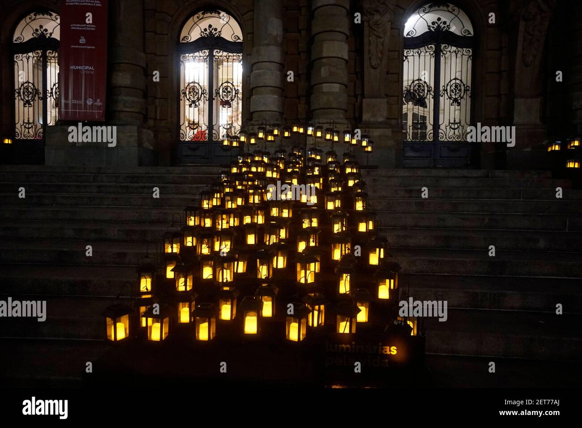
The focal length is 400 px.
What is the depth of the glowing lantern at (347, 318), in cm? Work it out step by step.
Opposite edges: (347, 300), (347, 333)
Real size ≈ 25.6 cm
Apparent size = 333 - 300 = 33 px
Distance from the camera = focal length × real size / apparent size = 400 × 25.6 / 33 = 310.3 cm
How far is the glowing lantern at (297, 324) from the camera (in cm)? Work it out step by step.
Opposite edges: (299, 302), (295, 342)
Real size ≈ 30.1 cm
Apparent size = √((299 - 295)² + (342 - 302)²) = 40 px
Distance from the camera = focal length × real size / apparent size = 400 × 30.1 / 40 = 301.0 cm
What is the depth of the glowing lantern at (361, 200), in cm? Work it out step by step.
Opposite edges: (361, 191), (361, 211)
Real size ≈ 26.6 cm
Apparent size = 211 - 191 = 20 px
Distance from the camera = focal length × real size / apparent size = 400 × 26.6 / 20 = 532.0 cm
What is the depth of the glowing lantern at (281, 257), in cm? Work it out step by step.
Opposite edges: (281, 243), (280, 269)
Real size ≈ 26.3 cm
Apparent size = √((281 - 280)² + (269 - 243)²) = 26 px
Distance from the camera = focal length × real size / apparent size = 400 × 26.3 / 26 = 404.6 cm
